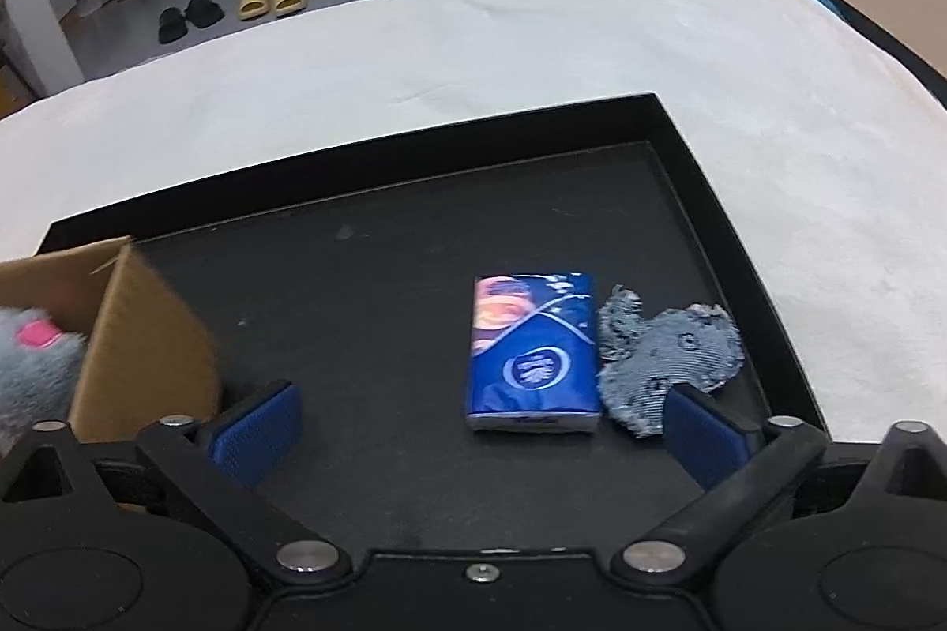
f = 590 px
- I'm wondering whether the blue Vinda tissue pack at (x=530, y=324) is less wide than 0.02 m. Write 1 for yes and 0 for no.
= 0
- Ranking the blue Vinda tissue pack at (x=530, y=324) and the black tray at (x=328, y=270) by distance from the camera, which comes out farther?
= black tray
